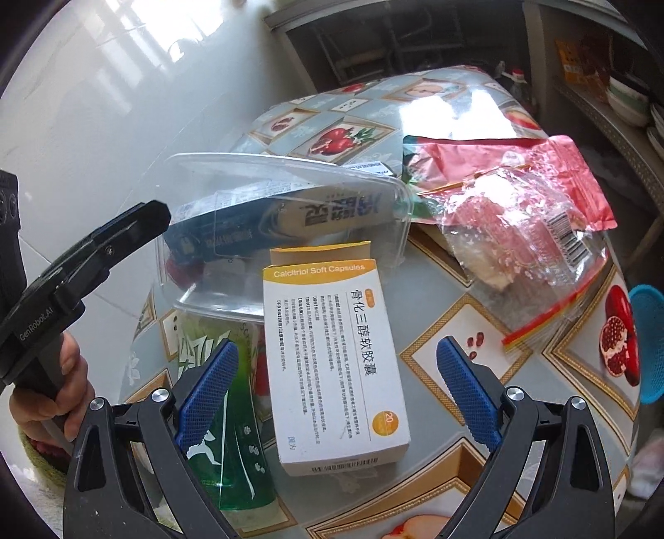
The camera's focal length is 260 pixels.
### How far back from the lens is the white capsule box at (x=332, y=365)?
12.2 cm

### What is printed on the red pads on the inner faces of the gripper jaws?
The pads are blue, with no visible print.

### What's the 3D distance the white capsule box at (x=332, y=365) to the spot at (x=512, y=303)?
12.2 cm

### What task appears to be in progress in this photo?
Picking up items from a cluttered table

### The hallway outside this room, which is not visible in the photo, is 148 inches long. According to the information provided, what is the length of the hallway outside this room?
148 inches

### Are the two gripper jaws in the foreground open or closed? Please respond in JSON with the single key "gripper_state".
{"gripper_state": "open"}

